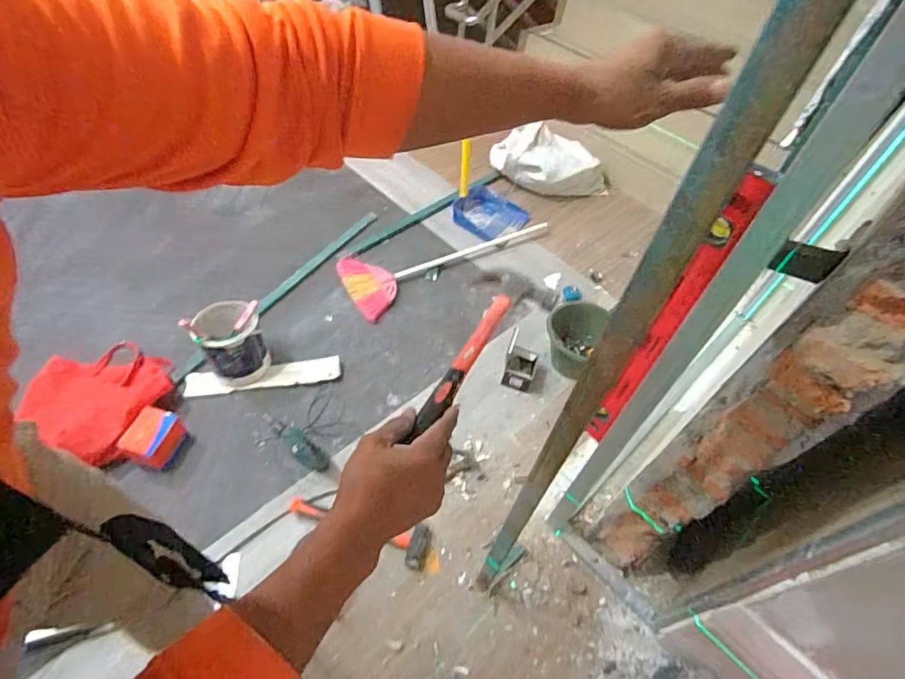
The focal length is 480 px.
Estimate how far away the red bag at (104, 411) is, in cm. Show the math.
Edges: (133, 343), (51, 445)
True size: about 37.3 cm
Size in pixels = sqrt((133 - 51)^2 + (445 - 343)^2) = 131 px
Distance = focal length * true size / size in pixels = 480 * 37.3 / 131 = 136.7 cm
